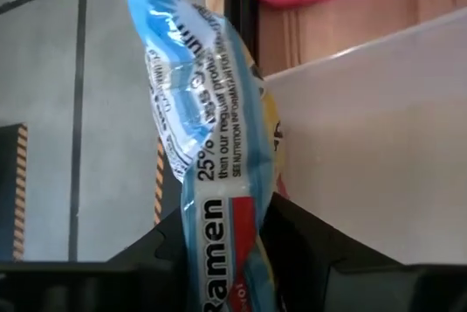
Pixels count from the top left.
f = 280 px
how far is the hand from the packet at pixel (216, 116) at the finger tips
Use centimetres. Around 5 centimetres.
